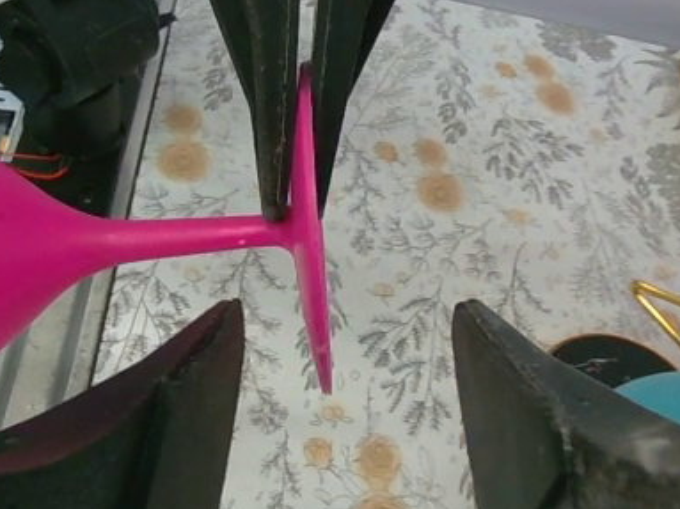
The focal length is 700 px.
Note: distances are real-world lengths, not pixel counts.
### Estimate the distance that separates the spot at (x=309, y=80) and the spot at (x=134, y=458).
3.4 in

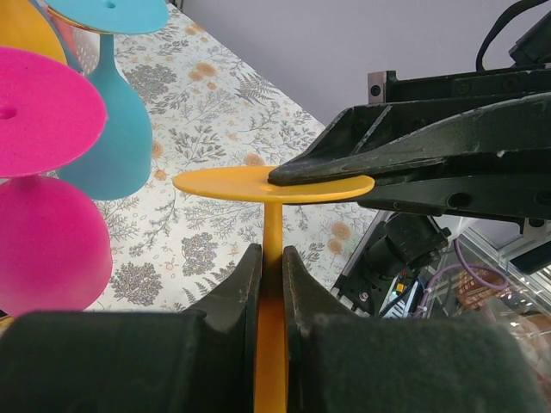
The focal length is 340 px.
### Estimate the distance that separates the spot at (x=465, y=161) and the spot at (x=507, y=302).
32.2 in

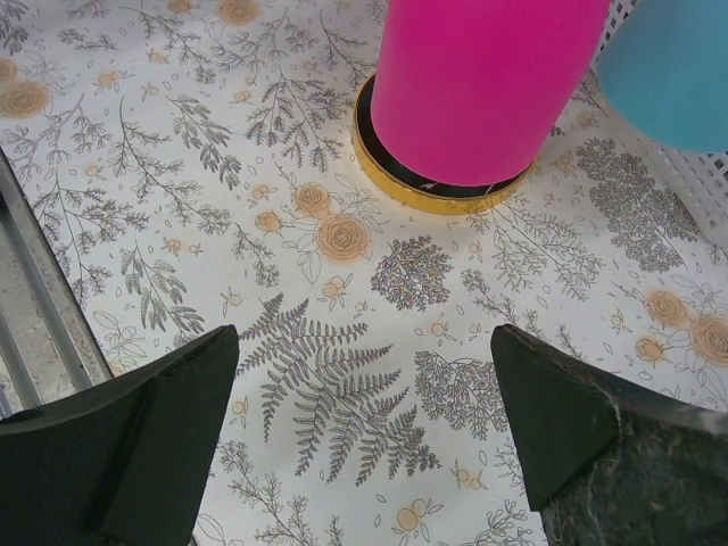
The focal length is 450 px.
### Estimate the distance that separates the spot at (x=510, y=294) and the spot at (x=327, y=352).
5.5 in

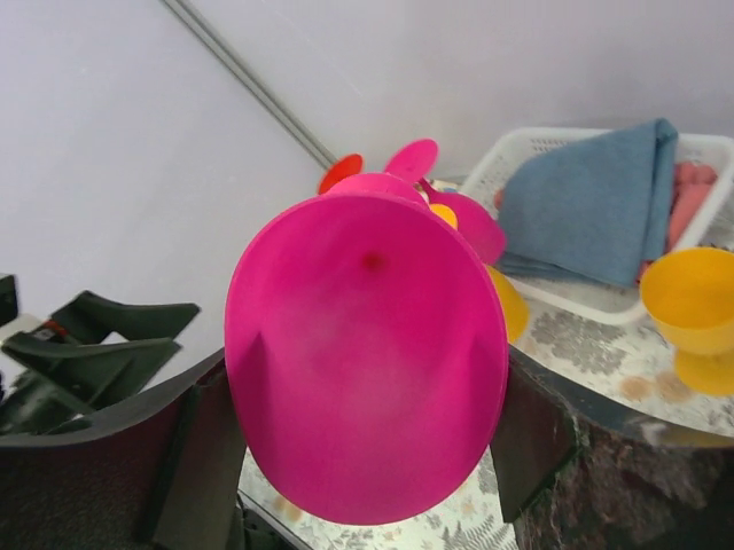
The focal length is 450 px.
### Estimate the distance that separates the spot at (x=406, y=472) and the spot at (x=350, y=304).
2.1 in

